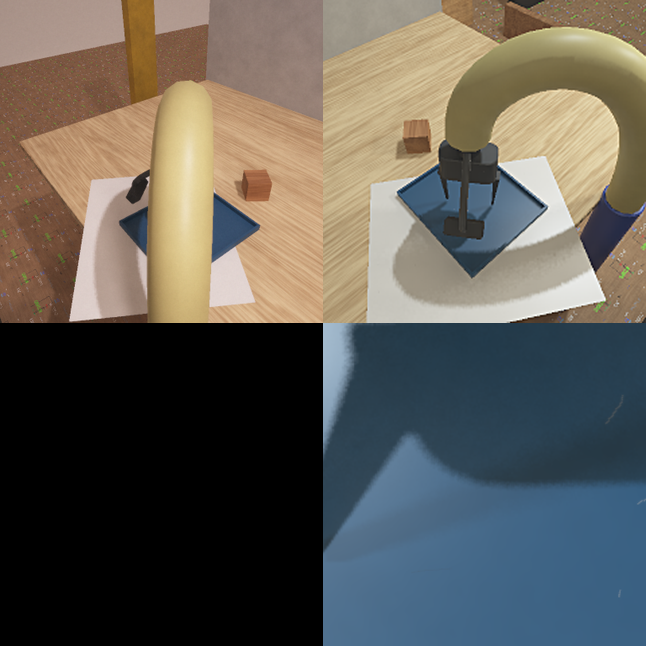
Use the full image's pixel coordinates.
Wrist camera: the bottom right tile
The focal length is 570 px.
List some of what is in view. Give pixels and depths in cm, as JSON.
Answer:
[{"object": "tray", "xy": [447, 482], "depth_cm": 12.2}]

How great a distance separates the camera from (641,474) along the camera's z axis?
0.404ft

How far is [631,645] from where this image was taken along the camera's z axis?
0.163 metres

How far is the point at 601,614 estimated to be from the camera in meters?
0.154

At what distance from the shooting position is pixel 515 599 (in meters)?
0.148

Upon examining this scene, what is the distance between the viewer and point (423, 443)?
115 millimetres

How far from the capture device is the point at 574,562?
0.460ft

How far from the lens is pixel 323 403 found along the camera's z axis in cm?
10.8

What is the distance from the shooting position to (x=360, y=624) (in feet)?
0.499
